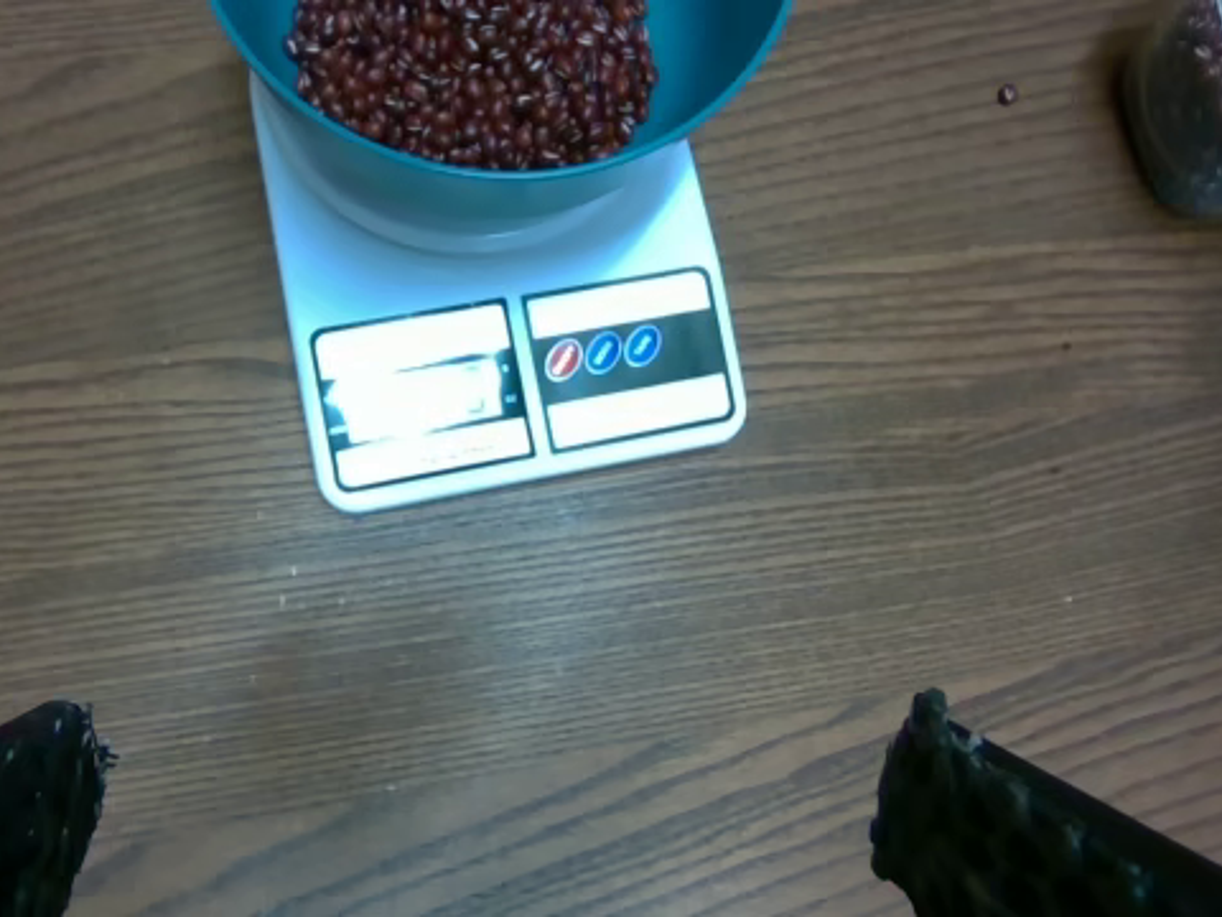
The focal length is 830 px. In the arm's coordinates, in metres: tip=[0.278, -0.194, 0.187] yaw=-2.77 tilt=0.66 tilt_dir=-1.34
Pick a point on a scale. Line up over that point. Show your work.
Scale: pixel (530, 383)
Going straight down, the gripper lands at: (439, 665)
Offset right in the picture ≈ 0.028 m
Offset up in the picture ≈ 0.096 m
Picture right, in the arm's axes = (cos(yaw), sin(yaw)) = (cos(-2.77), sin(-2.77)) = (-0.932, -0.363)
Picture up, in the arm's axes = (-sin(yaw), cos(yaw)) = (0.363, -0.932)
Move = offset right · picture right + offset up · picture up = 0.028 · (-0.932, -0.363) + 0.096 · (0.363, -0.932) = (0.009, -0.100) m
Target = tip + move = (0.278, -0.194) + (0.009, -0.100) = (0.287, -0.294) m
Length of the move = √(0.009² + (-0.100)²) = 0.100 m
Already lined up (within 0.02 m)? 0.100 ≥ 0.02, so no
